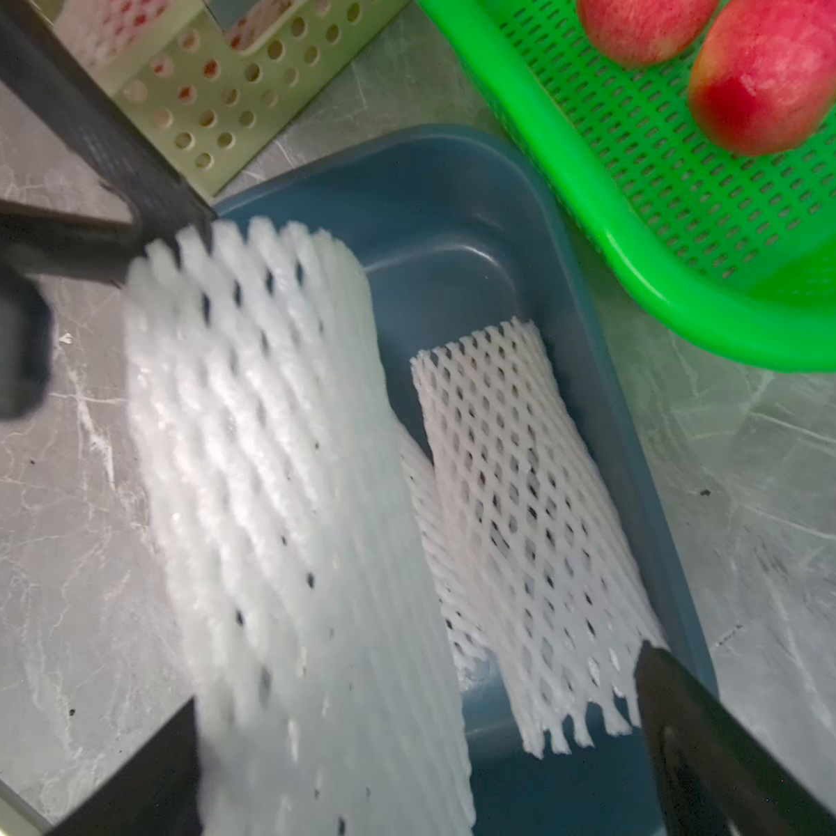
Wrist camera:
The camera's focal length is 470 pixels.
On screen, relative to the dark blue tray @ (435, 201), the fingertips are lower.
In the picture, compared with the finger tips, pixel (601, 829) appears lower.
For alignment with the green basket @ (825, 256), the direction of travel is right.
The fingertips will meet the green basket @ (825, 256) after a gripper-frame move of 16.3 centimetres right, 5.1 centimetres up and 15.1 centimetres forward.
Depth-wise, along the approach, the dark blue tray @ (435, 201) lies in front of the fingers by 16.9 centimetres.
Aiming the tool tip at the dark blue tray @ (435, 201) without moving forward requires 0.9 centimetres left and 7.1 centimetres up.
